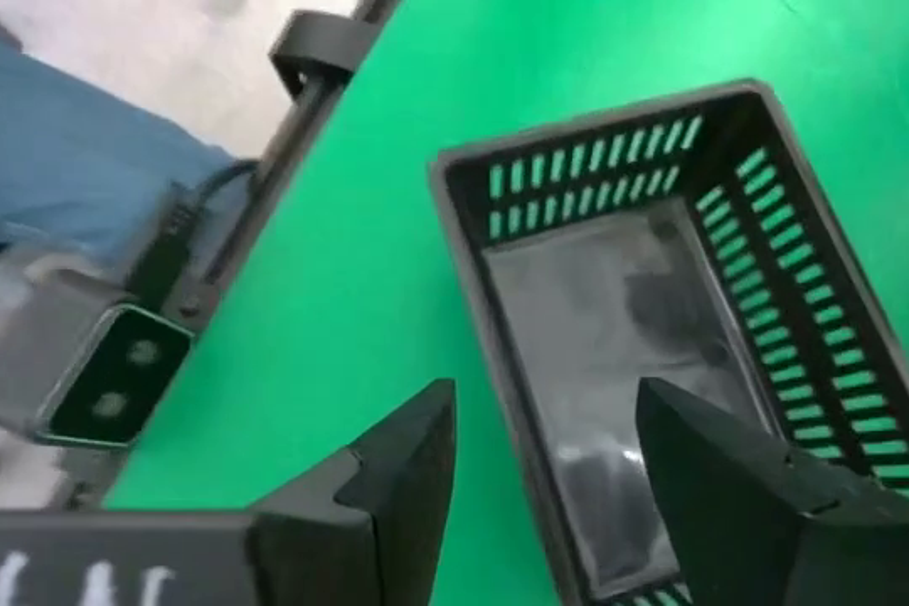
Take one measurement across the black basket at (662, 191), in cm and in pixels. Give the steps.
Real span ≈ 10.6 cm
Edge pixels: (501, 397), (866, 283)
Apparent span = sqrt((866 - 501)^2 + (397 - 283)^2) = 382 px
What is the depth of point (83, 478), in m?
0.186
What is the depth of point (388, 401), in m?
0.189
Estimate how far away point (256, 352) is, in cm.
19.2
